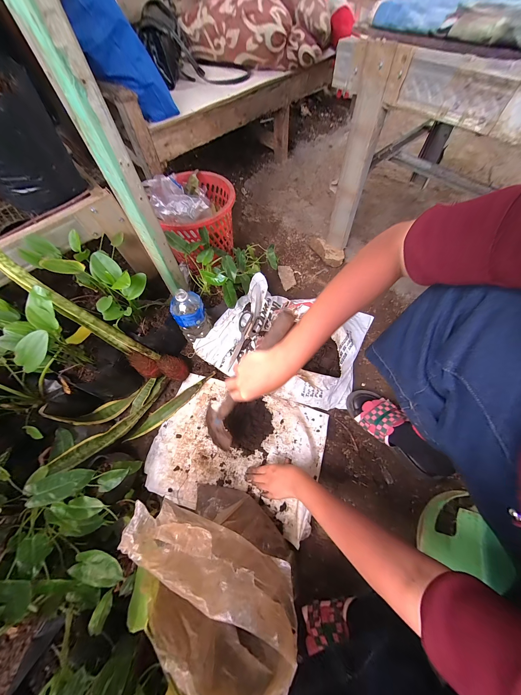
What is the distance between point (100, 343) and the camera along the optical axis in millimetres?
617

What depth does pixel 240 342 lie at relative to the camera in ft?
2.320

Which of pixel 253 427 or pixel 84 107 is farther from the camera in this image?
pixel 253 427

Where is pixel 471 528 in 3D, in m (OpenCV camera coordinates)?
(0.382, 0.327, 0.413)

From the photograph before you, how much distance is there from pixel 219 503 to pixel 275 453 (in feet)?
0.581

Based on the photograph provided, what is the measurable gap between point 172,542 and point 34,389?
1.701ft

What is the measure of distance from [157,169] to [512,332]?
108.5cm

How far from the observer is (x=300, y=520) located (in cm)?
52.1

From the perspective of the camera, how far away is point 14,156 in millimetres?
468

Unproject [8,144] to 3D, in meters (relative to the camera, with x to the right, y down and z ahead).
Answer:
(-0.500, -0.404, 0.455)

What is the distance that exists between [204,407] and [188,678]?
455mm

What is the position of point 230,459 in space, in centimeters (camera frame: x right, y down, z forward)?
(-8.0, 29.9, 61.3)

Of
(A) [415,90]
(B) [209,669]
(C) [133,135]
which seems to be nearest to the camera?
(B) [209,669]

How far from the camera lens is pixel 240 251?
78.9cm

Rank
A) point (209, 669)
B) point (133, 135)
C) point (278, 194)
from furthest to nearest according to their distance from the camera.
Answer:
point (278, 194) → point (133, 135) → point (209, 669)

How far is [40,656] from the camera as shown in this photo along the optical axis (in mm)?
425

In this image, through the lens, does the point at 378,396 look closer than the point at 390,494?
No

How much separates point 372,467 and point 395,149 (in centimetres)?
107.7

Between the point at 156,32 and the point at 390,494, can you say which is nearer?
the point at 390,494

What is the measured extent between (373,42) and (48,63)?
2.092 feet

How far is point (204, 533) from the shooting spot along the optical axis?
401mm

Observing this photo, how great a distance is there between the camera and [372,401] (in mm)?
642

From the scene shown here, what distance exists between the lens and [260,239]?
1.035 metres
